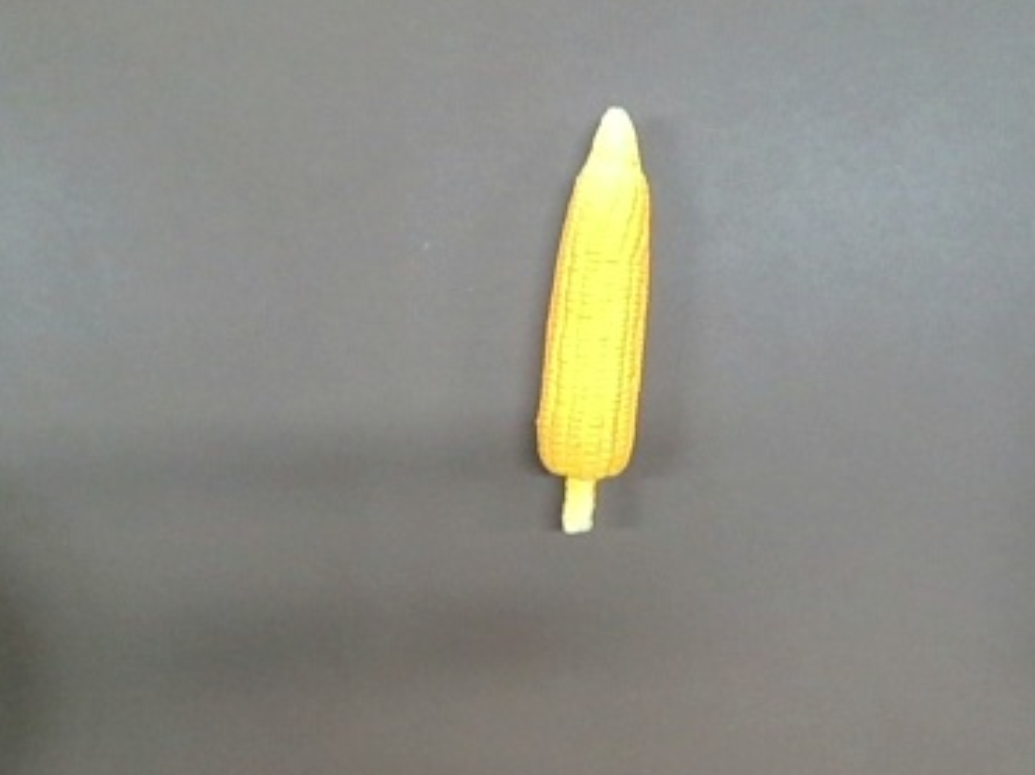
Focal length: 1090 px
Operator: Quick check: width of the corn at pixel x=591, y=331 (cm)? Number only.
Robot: 4.6
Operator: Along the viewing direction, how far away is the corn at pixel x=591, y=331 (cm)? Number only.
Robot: 52.0
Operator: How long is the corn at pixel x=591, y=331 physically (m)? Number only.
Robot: 0.208
